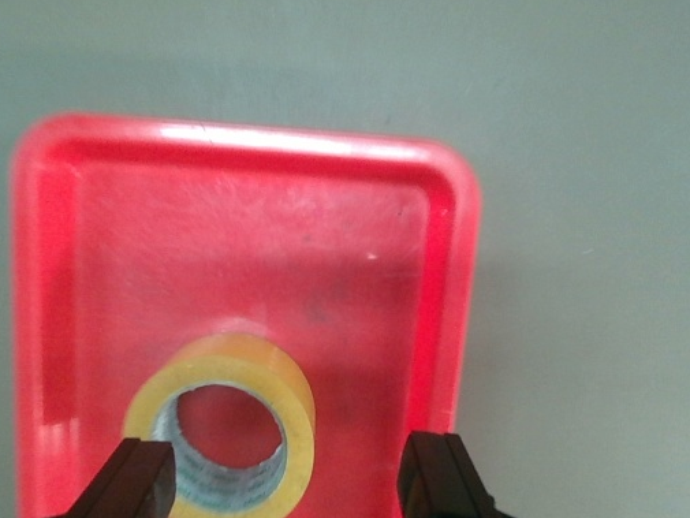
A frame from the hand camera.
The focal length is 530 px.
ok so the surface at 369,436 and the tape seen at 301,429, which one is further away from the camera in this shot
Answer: the surface at 369,436
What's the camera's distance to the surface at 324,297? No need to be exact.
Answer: 33 centimeters
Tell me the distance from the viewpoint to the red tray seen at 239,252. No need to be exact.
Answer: 33 centimeters
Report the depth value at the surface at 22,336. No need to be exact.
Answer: 30 centimeters
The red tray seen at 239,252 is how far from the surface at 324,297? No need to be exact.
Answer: 6 centimeters
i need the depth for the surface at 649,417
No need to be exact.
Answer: 35 centimeters
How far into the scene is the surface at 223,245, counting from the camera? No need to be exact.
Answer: 33 centimeters
